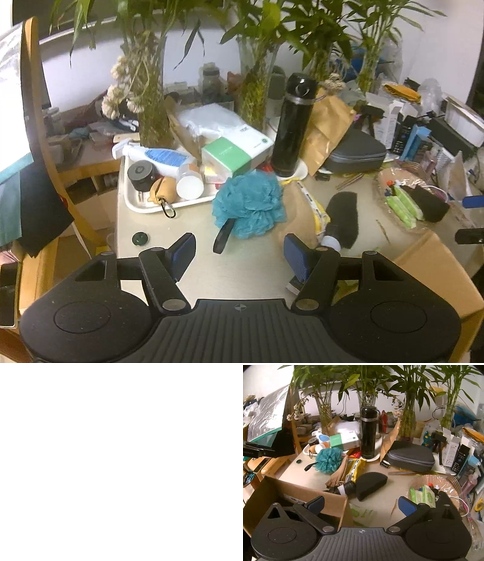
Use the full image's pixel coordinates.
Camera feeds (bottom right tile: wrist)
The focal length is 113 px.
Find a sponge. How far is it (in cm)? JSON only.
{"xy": [370, 484], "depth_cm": 37.7}
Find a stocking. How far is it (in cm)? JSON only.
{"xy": [339, 473], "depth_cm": 39.7}
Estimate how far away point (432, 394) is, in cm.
41.7
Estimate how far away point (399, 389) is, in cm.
40.1
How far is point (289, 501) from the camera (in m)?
0.268
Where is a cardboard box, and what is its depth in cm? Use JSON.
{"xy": [292, 493], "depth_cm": 23.6}
